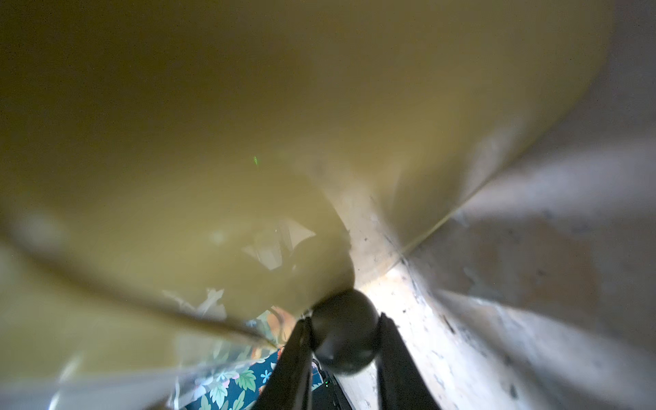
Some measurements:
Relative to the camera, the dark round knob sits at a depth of 8 centimetres.
